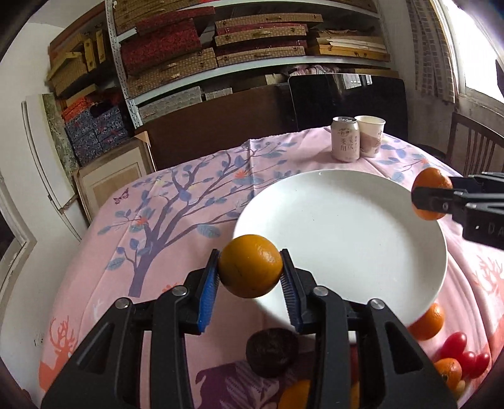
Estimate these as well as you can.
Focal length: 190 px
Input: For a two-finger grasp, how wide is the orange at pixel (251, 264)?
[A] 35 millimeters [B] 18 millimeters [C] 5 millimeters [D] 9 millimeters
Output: A
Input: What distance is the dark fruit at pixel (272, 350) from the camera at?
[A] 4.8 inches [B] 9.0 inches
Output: A
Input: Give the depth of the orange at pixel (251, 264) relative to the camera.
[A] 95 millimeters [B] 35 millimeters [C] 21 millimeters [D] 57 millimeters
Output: A
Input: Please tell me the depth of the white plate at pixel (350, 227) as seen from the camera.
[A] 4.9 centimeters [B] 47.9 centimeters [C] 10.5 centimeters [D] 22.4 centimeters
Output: D
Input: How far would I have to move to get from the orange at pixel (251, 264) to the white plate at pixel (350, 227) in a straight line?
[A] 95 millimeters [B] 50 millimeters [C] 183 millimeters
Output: C
